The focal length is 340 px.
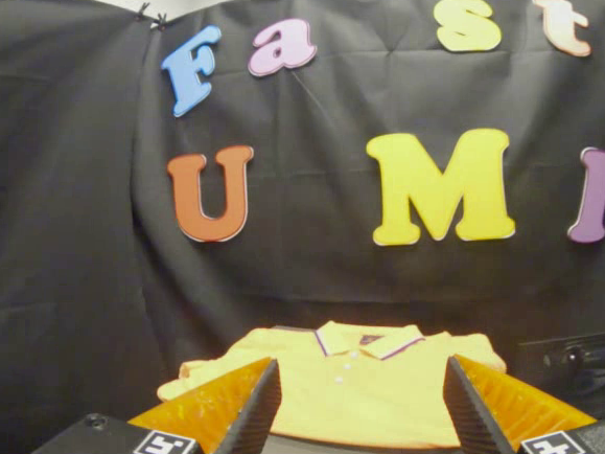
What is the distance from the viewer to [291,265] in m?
0.946

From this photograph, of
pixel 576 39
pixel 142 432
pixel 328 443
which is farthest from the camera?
pixel 576 39

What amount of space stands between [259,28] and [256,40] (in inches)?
2.26

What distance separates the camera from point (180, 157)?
41.10 inches

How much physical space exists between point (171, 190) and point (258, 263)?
1.371ft

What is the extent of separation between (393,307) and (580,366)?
534mm

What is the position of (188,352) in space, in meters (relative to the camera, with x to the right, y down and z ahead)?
(-0.442, 0.514, 1.115)

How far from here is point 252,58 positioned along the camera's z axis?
0.925m

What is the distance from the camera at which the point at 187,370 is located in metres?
0.406

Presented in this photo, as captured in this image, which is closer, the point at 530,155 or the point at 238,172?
the point at 530,155

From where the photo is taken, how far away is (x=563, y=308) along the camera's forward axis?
2.289ft

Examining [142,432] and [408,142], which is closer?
[142,432]

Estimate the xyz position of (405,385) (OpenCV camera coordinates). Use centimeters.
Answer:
(11.2, 21.3, 33.8)

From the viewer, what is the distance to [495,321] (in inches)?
30.34

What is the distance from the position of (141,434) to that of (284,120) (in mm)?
928

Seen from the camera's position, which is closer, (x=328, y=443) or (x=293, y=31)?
(x=328, y=443)

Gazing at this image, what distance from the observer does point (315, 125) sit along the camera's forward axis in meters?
0.869

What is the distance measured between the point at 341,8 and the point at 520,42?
54.4 centimetres

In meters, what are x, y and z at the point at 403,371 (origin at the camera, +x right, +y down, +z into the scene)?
(0.119, 0.210, 0.373)

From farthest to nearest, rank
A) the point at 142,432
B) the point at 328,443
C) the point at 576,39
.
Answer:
the point at 576,39 > the point at 328,443 > the point at 142,432

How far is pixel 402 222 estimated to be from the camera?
808mm

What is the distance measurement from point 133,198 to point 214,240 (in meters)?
0.365

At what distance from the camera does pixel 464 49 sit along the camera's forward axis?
2.316 ft
